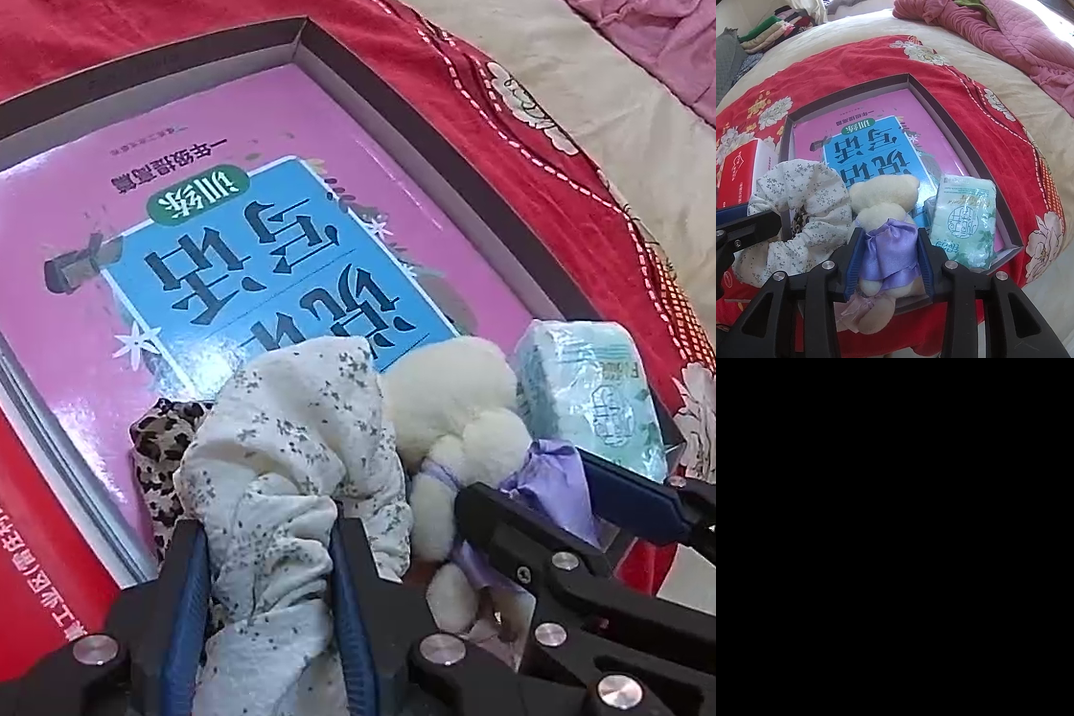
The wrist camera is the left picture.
Prompt: Which is closer to where the photo was taken from, the spot at pixel (398,643) or the floral scrunchie at (295,483)?
1) the spot at pixel (398,643)
2) the floral scrunchie at (295,483)
Response: 1)

Prompt: The floral scrunchie at (295,483) from the spot at pixel (398,643), distance?
1) 4 centimeters
2) 2 centimeters
3) 3 centimeters
Response: 1)

Prompt: Depth-wise, which is further back, the spot at pixel (271,286) or the spot at pixel (238,585)?
1) the spot at pixel (271,286)
2) the spot at pixel (238,585)
Response: 1)

Prompt: Depth comparison between the spot at pixel (16,158) and the spot at pixel (556,577): which is farther?
1) the spot at pixel (16,158)
2) the spot at pixel (556,577)
Response: 1)

Prompt: The spot at pixel (555,314) is how far from the camera?
1) 28 centimeters
2) 19 centimeters
Response: 1)

Prompt: Has the spot at pixel (376,536) got more than 30 centimeters of space between it and the camera?
1) No
2) Yes
Response: 1)

Prompt: Estimate how far the spot at pixel (271,286) lies from the spot at pixel (556,577) in the physical scene.
1) 30 centimeters
2) 16 centimeters
Response: 2)

